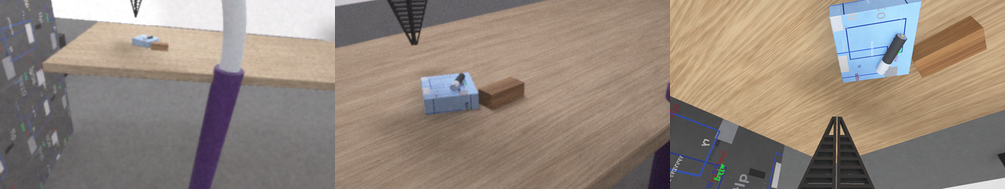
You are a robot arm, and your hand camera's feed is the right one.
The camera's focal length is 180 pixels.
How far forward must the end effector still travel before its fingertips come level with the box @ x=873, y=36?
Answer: 7.0cm
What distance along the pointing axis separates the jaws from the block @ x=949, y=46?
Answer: 7.2cm
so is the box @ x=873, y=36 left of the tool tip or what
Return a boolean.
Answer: false
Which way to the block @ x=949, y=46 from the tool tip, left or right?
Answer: right
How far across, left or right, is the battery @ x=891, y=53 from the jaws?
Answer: right by 5.1cm
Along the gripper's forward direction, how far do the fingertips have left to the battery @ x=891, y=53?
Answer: 6.0cm
